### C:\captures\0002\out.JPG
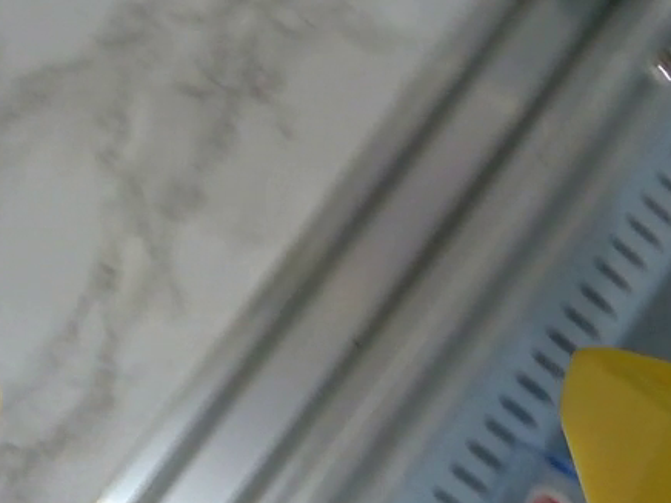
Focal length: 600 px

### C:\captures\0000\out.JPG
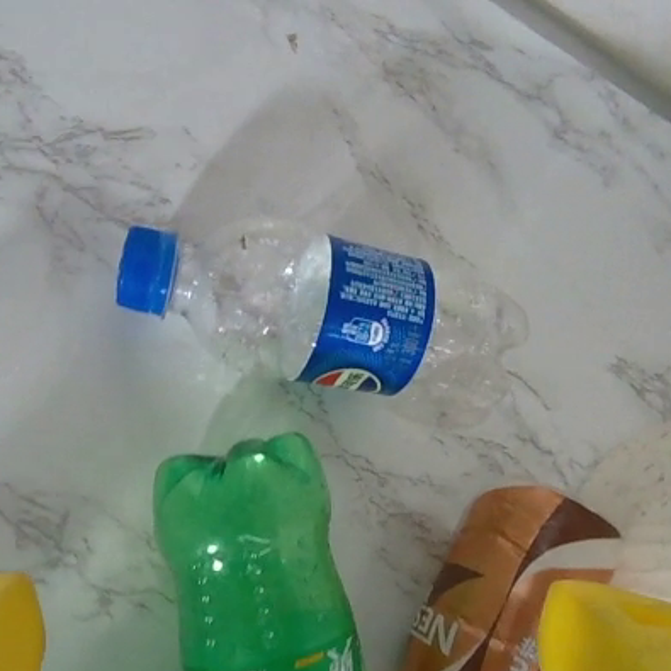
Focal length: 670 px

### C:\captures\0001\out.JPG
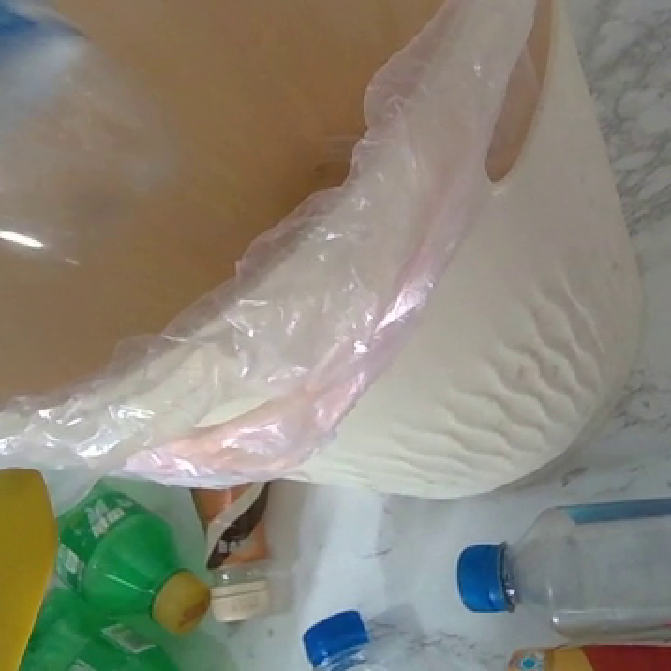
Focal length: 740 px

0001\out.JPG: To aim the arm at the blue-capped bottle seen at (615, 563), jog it 11cm right and 22cm down.
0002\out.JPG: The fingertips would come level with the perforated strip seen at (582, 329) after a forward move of 11cm.
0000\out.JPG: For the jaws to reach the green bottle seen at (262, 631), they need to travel 1cm left, 9cm down and 7cm forward.
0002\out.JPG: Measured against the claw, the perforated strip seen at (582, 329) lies right.
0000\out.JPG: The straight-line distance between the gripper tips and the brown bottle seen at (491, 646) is 17cm.
